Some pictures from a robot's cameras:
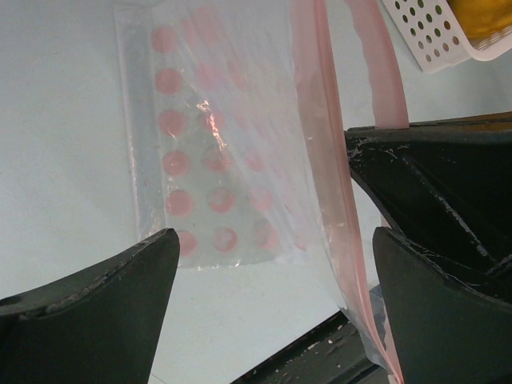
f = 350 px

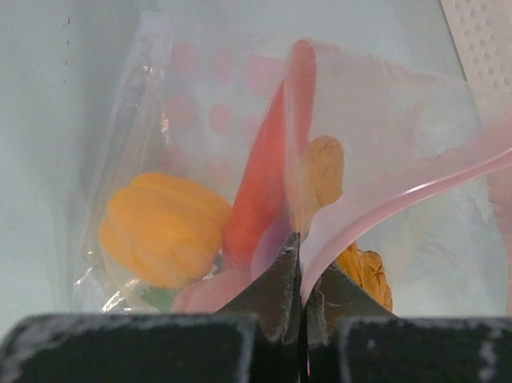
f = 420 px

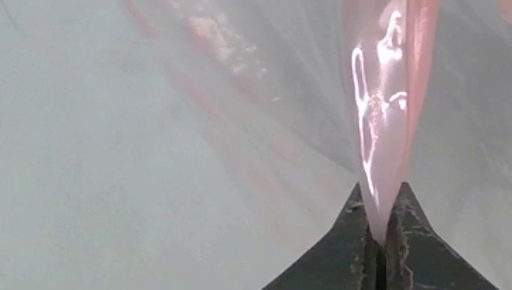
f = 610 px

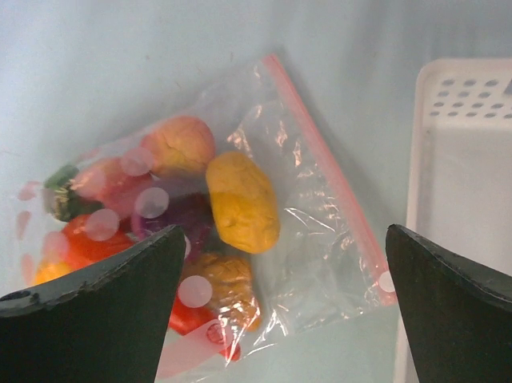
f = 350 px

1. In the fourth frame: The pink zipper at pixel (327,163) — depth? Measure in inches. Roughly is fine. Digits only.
13
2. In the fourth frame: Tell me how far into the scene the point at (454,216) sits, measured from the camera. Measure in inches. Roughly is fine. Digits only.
11
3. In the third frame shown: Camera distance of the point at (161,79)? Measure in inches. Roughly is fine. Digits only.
17
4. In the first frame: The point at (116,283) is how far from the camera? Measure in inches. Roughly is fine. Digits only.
4
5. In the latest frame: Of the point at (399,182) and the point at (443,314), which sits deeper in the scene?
point at (399,182)
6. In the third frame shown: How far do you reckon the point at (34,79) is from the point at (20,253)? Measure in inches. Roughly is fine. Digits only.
4
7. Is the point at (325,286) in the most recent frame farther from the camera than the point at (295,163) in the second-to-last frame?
No
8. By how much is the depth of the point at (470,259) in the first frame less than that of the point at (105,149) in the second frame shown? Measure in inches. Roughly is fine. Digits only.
9
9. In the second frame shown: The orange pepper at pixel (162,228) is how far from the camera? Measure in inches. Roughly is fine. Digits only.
12
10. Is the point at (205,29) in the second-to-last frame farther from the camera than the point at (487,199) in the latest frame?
Yes
